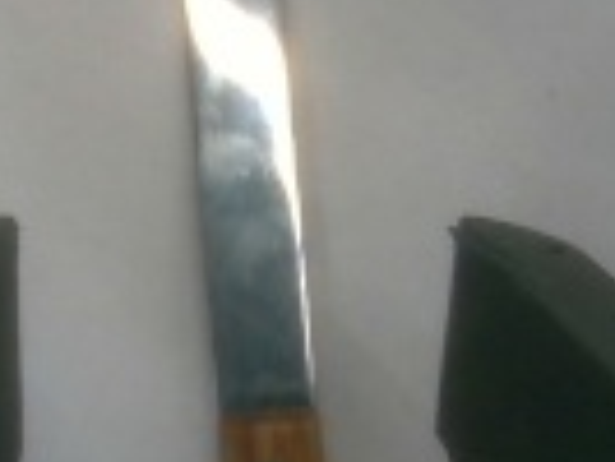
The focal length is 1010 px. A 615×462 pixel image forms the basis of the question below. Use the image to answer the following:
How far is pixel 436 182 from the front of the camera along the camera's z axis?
149 millimetres

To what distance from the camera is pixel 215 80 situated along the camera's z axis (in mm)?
150

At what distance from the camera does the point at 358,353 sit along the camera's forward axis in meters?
0.14

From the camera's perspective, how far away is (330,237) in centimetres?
14.6

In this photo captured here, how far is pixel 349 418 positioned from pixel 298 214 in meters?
0.03

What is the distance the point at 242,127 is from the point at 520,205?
0.04 meters

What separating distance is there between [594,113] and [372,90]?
31 millimetres

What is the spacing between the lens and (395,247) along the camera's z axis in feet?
0.48

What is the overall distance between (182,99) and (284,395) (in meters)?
0.05

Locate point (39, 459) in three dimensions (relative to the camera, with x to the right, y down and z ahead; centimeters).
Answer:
(-3.8, 3.2, 13.9)

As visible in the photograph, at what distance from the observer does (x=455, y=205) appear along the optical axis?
14.8 centimetres

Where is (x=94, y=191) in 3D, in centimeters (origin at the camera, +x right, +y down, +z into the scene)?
(-3.2, -0.6, 14.7)

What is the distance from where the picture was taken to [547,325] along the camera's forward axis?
3.34 inches

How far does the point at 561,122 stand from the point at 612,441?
0.270 feet

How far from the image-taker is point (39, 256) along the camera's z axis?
14.5 centimetres

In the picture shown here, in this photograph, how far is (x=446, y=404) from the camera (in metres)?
0.10

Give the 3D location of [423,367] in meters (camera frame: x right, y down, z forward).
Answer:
(0.015, 0.019, 0.143)
